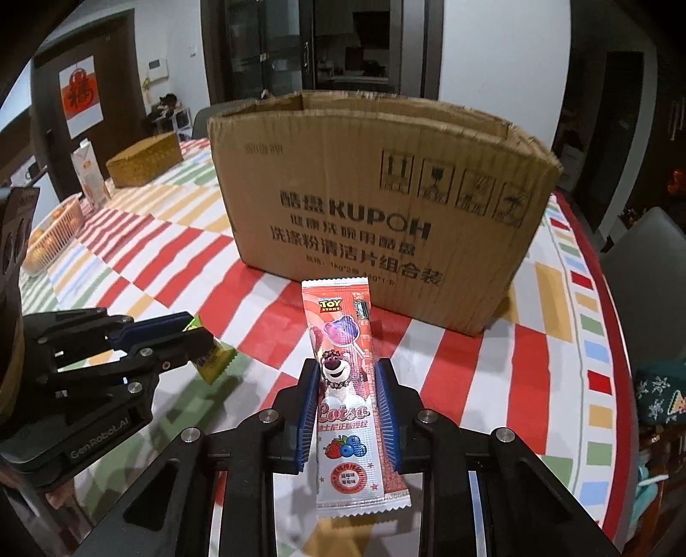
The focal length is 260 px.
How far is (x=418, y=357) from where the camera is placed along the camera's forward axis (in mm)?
192

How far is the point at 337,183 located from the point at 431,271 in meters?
0.081

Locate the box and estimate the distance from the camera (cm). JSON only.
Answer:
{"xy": [377, 206], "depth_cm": 14.8}

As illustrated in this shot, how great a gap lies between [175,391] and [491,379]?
0.822 ft

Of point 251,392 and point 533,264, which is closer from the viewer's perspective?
point 251,392

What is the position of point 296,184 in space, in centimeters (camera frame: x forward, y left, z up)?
(15.8, 3.3, 7.2)

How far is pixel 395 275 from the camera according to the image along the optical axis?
184 mm

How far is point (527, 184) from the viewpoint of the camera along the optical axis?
0.099 m

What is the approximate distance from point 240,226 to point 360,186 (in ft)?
0.399

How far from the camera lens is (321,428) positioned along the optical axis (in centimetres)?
10.2

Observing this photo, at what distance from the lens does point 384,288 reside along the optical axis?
0.652 feet

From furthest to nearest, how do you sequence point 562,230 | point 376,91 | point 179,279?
point 376,91, point 562,230, point 179,279

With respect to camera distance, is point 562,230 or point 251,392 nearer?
point 251,392

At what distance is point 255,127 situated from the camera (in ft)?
0.443

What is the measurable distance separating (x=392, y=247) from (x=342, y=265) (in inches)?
1.80

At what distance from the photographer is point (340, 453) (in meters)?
0.096

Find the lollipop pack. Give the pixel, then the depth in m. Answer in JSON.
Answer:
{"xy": [347, 373], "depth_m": 0.116}

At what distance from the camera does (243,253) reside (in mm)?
242

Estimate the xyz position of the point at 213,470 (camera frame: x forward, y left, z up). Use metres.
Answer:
(0.059, 0.040, -0.052)
